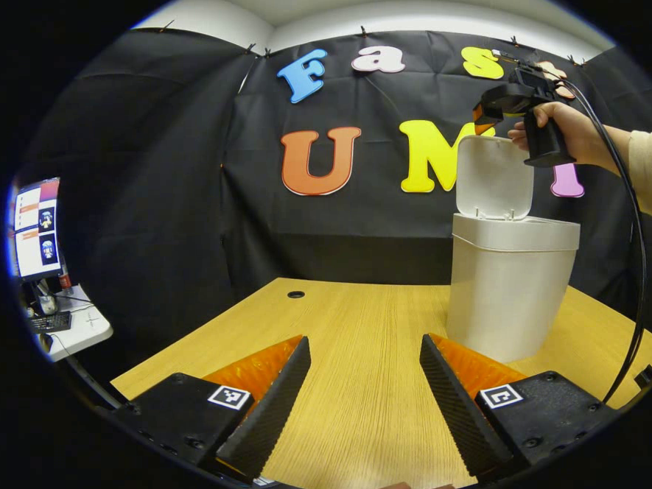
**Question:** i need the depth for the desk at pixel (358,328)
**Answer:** 0.502 meters

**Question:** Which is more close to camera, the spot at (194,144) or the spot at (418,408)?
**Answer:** The spot at (418,408)

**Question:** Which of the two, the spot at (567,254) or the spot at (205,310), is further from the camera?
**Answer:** The spot at (205,310)

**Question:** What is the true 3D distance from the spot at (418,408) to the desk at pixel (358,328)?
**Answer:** 0.270 meters

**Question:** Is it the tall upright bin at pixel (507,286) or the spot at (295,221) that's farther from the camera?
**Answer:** The spot at (295,221)

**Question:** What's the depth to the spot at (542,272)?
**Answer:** 0.219 meters

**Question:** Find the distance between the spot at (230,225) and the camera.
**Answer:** 0.883 meters

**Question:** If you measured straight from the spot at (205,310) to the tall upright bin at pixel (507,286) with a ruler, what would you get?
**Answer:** 0.963 meters

